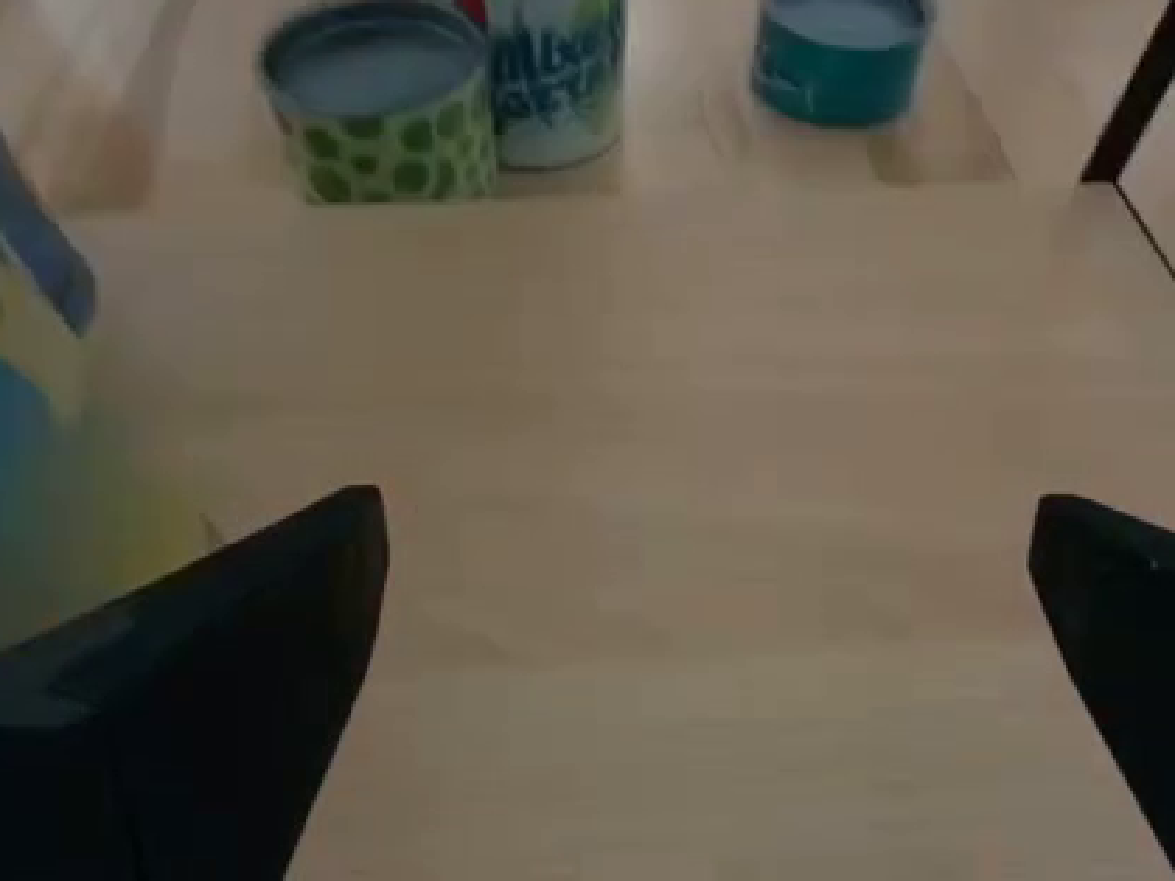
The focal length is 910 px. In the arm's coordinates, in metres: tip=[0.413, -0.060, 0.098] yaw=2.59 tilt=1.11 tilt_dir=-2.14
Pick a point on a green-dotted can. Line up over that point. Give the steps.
Green-dotted can: at (385, 99)
Spot straight below the gripper: (701, 737)
Offset right in the picture ≈ -0.085 m
Offset up in the picture ≈ 0.178 m
Picture right, in the arm's axes = (cos(yaw), sin(yaw)) = (cos(2.59), sin(2.59)) = (-0.852, 0.524)
Picture up, in the arm's axes = (-sin(yaw), cos(yaw)) = (-0.524, -0.852)
Move = offset right × picture right + offset up × picture up = -0.085 × (-0.852, 0.524) + 0.178 × (-0.524, -0.852) = (-0.021, -0.196) m
Goal = tip + move = (0.413, -0.060) + (-0.021, -0.196) = (0.392, -0.256) m
Distance to move = √((-0.021)² + (-0.196)²) = 0.197 m
Lined up before moving (within 0.02 m)? 0.197 ≥ 0.02, so no
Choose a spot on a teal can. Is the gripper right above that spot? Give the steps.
Teal can: at (845, 35)
Spot straight below the gripper: (701, 737)
Offset right in the picture ≈ 0.061 m
Offset up in the picture ≈ 0.251 m
Picture right, in the arm's axes = (cos(yaw), sin(yaw)) = (cos(2.59), sin(2.59)) = (-0.852, 0.524)
Picture up, in the arm's axes = (-sin(yaw), cos(yaw)) = (-0.524, -0.852)
Move = offset right × picture right + offset up × picture up = 0.061 × (-0.852, 0.524) + 0.251 × (-0.524, -0.852) = (-0.183, -0.182) m
Goal = tip + move = (0.413, -0.060) + (-0.183, -0.182) = (0.230, -0.242) m
Distance to move = √((-0.183)² + (-0.182)²) = 0.258 m
Lined up (within 0.02 m)? 0.258 ≥ 0.02, so no
